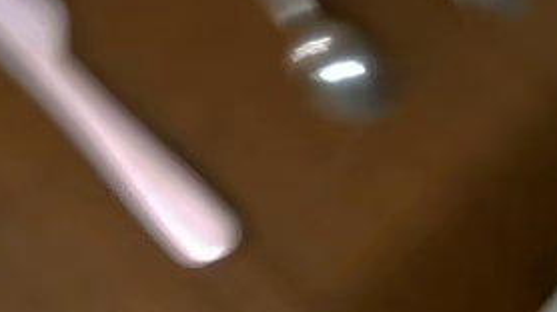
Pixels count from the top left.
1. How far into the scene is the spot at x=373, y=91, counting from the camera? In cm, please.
25.4 centimetres.
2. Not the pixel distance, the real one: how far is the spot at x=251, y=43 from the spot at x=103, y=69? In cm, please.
5.7 centimetres.
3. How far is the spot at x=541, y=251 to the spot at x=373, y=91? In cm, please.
9.1 centimetres.
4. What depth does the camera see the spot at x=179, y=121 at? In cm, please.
24.9 centimetres.
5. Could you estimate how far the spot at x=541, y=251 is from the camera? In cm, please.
25.0 centimetres.
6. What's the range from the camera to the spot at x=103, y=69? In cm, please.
25.0 centimetres.
